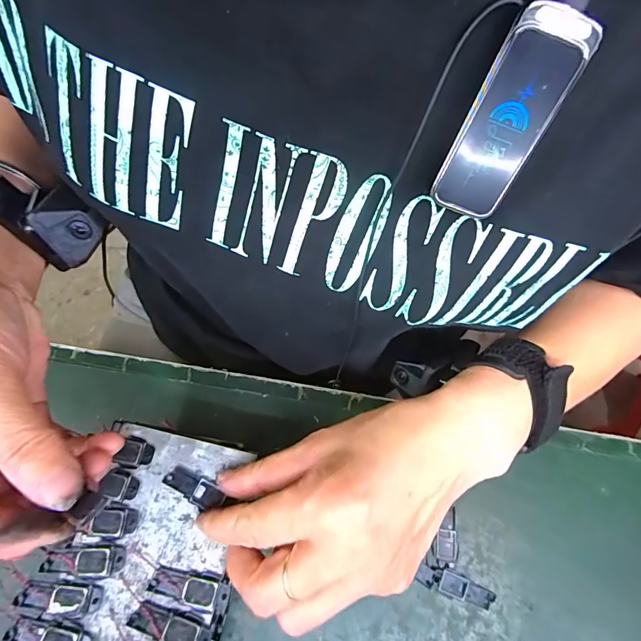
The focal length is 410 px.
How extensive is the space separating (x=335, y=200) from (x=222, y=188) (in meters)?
0.051

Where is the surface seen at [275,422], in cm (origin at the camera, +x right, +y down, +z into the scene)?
(-3.3, 7.5, 30.0)

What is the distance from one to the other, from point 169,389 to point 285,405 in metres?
0.089

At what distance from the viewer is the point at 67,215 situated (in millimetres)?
209

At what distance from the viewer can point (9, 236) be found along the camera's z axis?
0.704ft

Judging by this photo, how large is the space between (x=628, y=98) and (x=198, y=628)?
0.943 ft

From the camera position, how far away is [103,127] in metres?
0.171

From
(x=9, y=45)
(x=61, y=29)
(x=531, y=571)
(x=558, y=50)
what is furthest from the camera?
(x=531, y=571)

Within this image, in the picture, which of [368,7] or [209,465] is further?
[209,465]

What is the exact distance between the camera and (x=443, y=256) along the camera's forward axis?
0.178 metres

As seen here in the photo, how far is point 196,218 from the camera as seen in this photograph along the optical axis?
0.636 feet

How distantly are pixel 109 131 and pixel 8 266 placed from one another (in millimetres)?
94

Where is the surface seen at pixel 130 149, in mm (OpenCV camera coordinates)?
(-82, -74, 176)

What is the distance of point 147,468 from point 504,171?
0.750ft

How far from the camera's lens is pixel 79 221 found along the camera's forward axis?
0.212 meters

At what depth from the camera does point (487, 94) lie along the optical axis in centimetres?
13.5

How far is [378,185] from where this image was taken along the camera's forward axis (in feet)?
0.556

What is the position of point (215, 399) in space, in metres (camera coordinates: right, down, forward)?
(-0.079, 0.059, 0.306)

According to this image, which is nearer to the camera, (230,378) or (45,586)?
(45,586)

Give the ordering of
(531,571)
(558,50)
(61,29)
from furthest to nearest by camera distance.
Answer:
1. (531,571)
2. (61,29)
3. (558,50)

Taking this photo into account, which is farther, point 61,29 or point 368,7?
point 61,29

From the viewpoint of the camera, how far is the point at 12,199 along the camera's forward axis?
0.751ft

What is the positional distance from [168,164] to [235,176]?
2.9 centimetres
